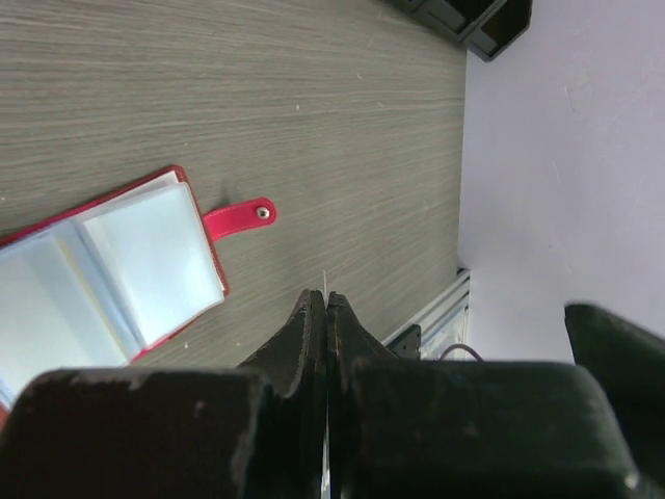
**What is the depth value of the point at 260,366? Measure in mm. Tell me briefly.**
About 79 mm from the camera.

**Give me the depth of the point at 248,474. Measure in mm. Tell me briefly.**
It's about 33 mm away.

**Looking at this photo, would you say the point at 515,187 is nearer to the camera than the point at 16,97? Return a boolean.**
false

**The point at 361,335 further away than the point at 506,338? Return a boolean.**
false

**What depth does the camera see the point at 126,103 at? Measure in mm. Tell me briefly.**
Roughly 235 mm from the viewpoint.

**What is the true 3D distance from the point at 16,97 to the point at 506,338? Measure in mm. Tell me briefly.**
Estimated: 757 mm.

